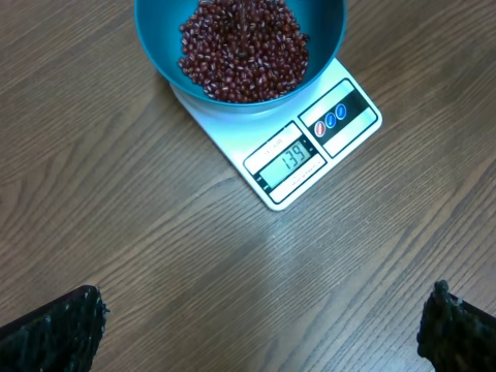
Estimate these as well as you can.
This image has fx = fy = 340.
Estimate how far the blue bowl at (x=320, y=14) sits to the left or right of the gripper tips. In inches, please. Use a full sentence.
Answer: To line the gripper up with the blue bowl at (x=320, y=14), it needs to move 1.9in to the right.
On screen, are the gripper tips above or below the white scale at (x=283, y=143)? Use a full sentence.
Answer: In the photo, the gripper tips are below the white scale at (x=283, y=143).
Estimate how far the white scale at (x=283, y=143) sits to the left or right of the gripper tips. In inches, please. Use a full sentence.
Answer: To line the gripper up with the white scale at (x=283, y=143), it needs to move 0.6in to the right.
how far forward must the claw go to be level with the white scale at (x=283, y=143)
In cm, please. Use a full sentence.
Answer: In the pointing direction, the distance still to close between the jaws and the white scale at (x=283, y=143) is 25.0cm.
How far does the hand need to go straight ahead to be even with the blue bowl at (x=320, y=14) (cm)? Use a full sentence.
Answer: Depth-wise, along the approach, the blue bowl at (x=320, y=14) lies in front of the fingers by 27.3cm.
